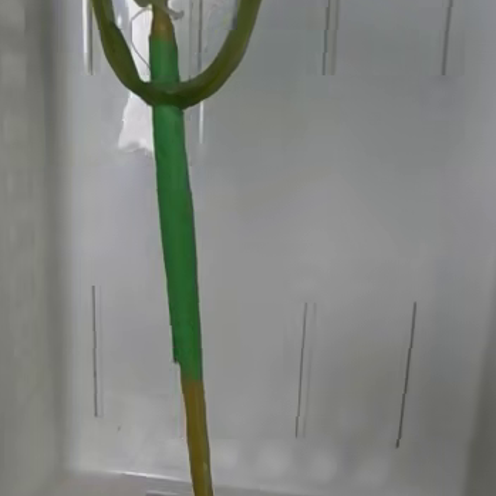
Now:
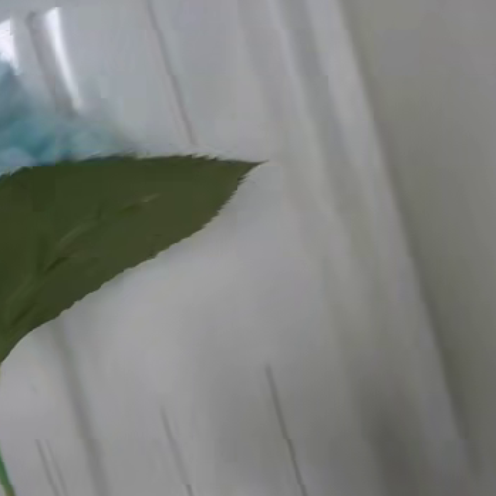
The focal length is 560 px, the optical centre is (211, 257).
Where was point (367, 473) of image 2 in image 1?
[465, 433]
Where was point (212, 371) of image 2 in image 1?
[366, 290]
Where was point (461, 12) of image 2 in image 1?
out of view
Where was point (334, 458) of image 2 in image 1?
[442, 408]
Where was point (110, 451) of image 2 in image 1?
[245, 325]
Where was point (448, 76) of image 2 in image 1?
out of view
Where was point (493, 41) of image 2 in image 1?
out of view
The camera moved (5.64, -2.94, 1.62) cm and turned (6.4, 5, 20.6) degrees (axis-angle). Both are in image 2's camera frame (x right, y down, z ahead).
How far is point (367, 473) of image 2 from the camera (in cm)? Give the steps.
In image 1: (465, 433)
Lens distortion: small
With the camera's turn undone = (465, 433) rotated by (-6.4, -5, -20.6) degrees = (472, 401)
Shift in x = 472 - 367 = 105 px
Pixels from centre = 472 - 211 = 261 px
Depth = (focal length × move right - pixels from centre × move ahead) / shift = (560 × 5.64 - 261 × 1.62) / 105 = (3158.4 - 422.82) / 105 = 2735.58 / 105 = 26.1 cm
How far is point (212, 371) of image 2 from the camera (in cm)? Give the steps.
In image 1: (366, 290)
Lens distortion: small
With the camera's turn undone = (366, 290) rotated by (-6.4, -5, -20.6) degrees = (329, 303)
Shift in x = 329 - 212 = 117 px
Pixels from centre = 329 - 211 = 118 px
Depth = (focal length × move right - pixels from centre × move ahead) / shift = (560 × 5.64 - 118 × 1.62) / 117 = (3158.4 - 191.16) / 117 = 2967.24 / 117 = 25.4 cm
